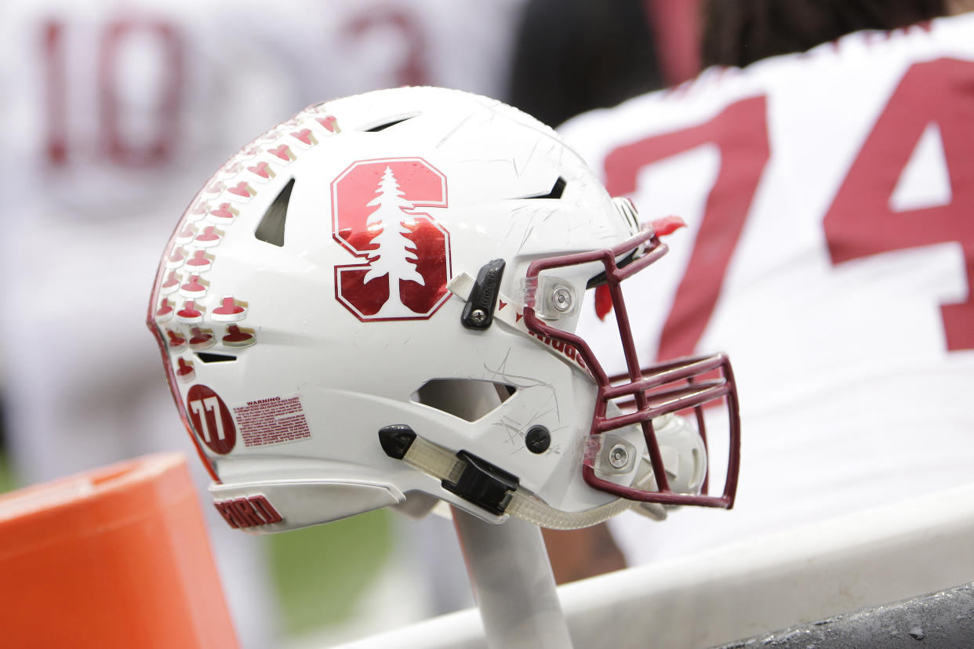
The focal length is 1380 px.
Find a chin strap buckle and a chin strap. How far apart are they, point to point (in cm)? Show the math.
Chin strap buckle: pixel (482, 484), depth: about 76.4 cm
Chin strap: pixel (508, 488), depth: about 76.6 cm
Gap across the image: about 1.5 cm
Depth gap = 76.6 - 76.4 = 0.2 cm
Straight-line distance = sqrt(gap across the image^2 + depth gap^2) = sqrt(1.5^2 + 0.2^2) = 1.5 cm
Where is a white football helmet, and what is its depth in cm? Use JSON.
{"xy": [421, 326], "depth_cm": 75.8}
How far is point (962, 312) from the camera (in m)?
1.146
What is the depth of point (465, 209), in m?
0.770
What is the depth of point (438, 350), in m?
0.761
